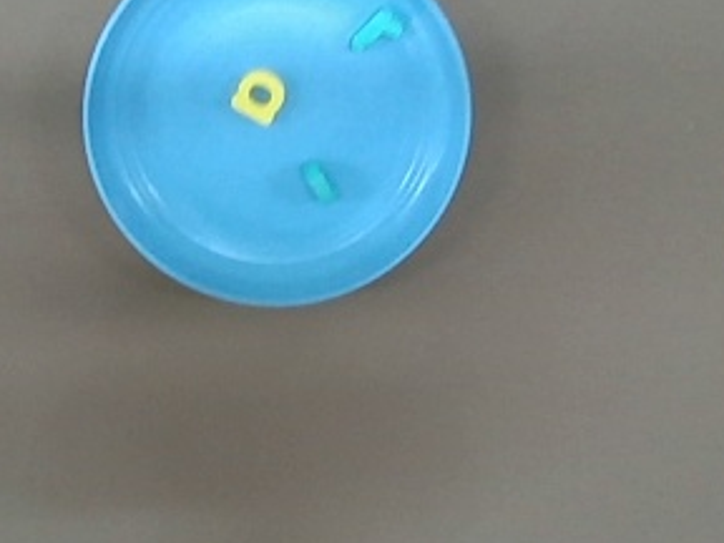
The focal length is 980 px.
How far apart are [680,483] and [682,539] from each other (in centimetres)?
4.2

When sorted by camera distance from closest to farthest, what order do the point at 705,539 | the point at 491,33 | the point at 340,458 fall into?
the point at 491,33 → the point at 340,458 → the point at 705,539

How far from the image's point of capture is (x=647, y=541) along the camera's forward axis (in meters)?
0.646

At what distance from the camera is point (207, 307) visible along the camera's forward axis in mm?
553

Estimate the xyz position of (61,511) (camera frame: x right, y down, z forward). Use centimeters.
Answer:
(-18.8, 15.0, 59.2)

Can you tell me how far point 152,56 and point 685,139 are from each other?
290 mm

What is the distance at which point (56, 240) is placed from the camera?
52.8 centimetres

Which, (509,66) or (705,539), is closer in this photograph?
(509,66)

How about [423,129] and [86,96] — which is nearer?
[86,96]

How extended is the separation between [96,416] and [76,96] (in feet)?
0.631

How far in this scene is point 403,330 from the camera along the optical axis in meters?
0.573

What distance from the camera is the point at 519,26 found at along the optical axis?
0.517 meters

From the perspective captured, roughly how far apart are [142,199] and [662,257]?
294 millimetres

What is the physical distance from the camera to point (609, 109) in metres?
0.539

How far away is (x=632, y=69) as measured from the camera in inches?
20.94

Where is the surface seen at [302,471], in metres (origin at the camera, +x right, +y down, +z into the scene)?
(-0.037, 0.123, 0.600)

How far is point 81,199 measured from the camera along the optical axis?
52.2cm

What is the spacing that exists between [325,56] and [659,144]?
19.0 cm

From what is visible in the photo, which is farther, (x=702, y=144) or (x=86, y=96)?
(x=702, y=144)

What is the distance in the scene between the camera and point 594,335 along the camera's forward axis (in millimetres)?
588

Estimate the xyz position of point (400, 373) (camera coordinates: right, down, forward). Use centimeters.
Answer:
(2.2, 6.0, 58.3)

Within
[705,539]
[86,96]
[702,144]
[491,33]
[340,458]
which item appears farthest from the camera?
[705,539]
